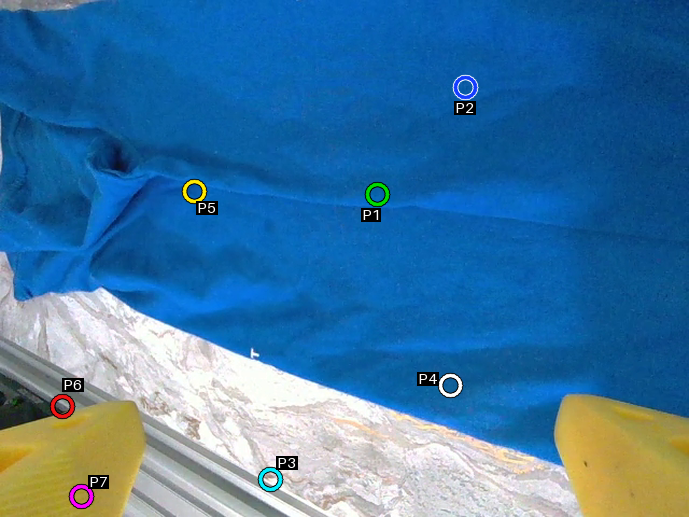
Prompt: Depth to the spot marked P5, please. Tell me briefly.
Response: Looks like 27.1cm.

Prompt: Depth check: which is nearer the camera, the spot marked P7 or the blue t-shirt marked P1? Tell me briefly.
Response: The spot marked P7, I think.

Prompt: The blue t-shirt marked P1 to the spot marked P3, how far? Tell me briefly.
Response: Somewhere around 20.3cm.

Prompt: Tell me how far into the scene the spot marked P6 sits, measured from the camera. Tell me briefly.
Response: Roughly 41.5cm from the viewpoint.

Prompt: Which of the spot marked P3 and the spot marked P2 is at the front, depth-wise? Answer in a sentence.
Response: The spot marked P2 is closer to the camera.

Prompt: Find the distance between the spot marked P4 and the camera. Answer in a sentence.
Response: It's 20.0cm away.

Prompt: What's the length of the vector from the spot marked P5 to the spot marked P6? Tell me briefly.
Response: Roughly 30.2cm.

